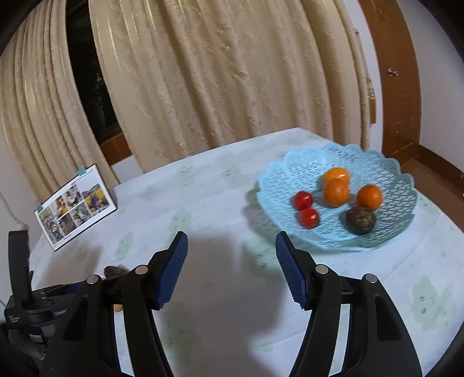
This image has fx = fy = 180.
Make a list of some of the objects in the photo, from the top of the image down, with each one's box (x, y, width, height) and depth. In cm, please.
1. beige curtain: [89, 0, 272, 171]; 60.7 cm
2. light blue plastic basket: [257, 143, 160, 108]; 27.5 cm
3. orange fruit: [323, 167, 27, 19]; 23.0 cm
4. orange fruit: [323, 178, 27, 29]; 20.2 cm
5. orange fruit: [357, 184, 26, 27]; 17.4 cm
6. red tomato: [293, 191, 20, 20]; 22.3 cm
7. dark brown round fruit: [346, 207, 30, 28]; 16.0 cm
8. red tomato: [299, 208, 20, 21]; 19.6 cm

